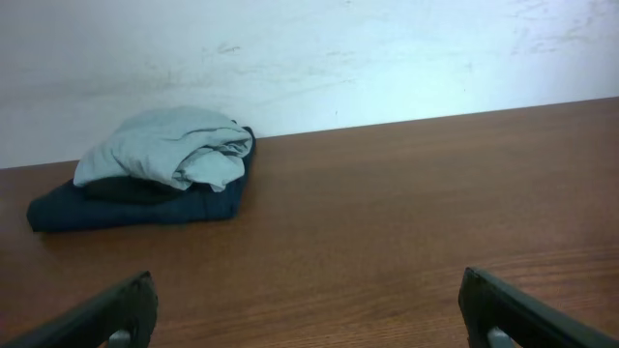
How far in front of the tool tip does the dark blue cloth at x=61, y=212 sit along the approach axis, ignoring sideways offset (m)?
roughly 0.255 m
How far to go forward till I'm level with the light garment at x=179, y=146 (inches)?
roughly 11.7 in
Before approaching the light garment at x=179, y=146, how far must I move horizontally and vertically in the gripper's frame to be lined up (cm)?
16.4 cm to the left; 6.9 cm down
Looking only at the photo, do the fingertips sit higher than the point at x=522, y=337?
yes
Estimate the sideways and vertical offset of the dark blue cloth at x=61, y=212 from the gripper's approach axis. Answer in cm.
31.0 cm to the left; 14.0 cm down
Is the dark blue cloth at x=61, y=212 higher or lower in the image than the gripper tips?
higher
